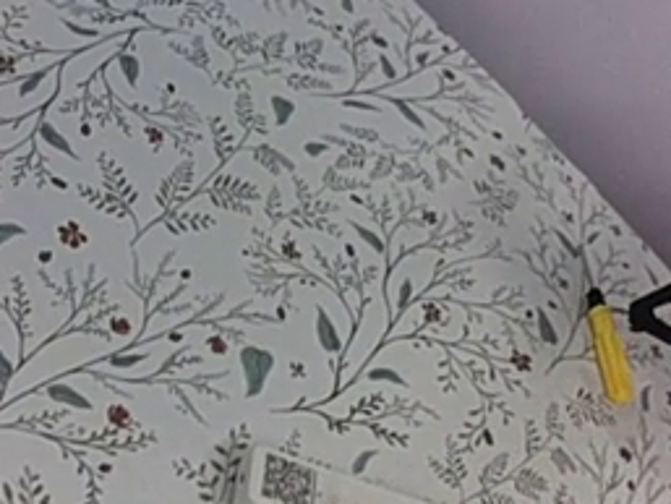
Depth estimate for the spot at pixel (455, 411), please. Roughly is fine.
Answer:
The spot at pixel (455, 411) appears at a camera distance of 55 cm.
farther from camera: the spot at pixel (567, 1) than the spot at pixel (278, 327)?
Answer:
Yep
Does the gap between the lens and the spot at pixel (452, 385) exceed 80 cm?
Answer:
Nope
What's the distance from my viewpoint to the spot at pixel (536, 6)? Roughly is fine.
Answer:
The depth of the spot at pixel (536, 6) is 85 cm.
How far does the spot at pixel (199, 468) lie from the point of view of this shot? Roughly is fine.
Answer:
From where the picture was taken, the spot at pixel (199, 468) is about 43 cm away.
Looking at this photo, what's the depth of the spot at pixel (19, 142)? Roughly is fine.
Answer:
The distance between the lens and the spot at pixel (19, 142) is 50 cm.
